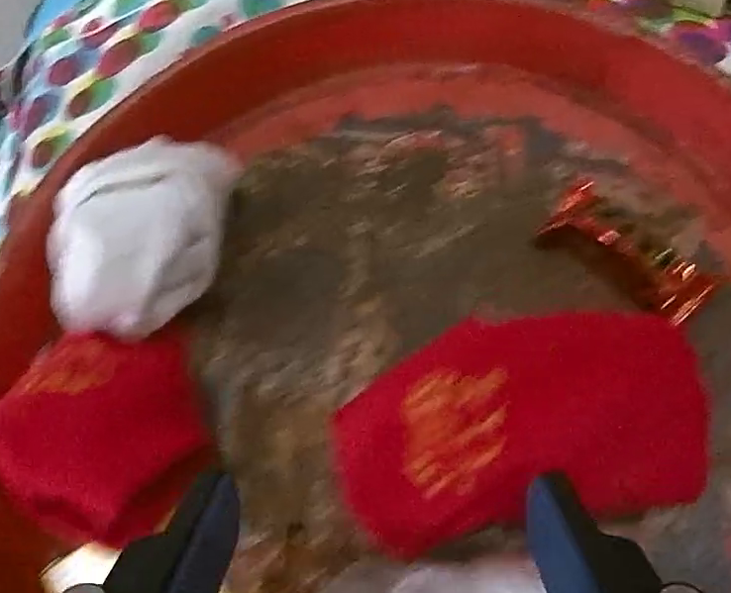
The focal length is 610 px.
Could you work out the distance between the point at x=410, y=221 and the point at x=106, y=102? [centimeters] Roughly 15.1 cm.
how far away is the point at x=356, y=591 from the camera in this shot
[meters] About 0.148 m.
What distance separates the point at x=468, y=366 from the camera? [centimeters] 14.9 cm from the camera.
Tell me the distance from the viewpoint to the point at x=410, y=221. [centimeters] Depth: 22.1 cm.
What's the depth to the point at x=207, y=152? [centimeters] Roughly 20.9 cm.
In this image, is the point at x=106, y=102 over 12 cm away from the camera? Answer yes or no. Yes.
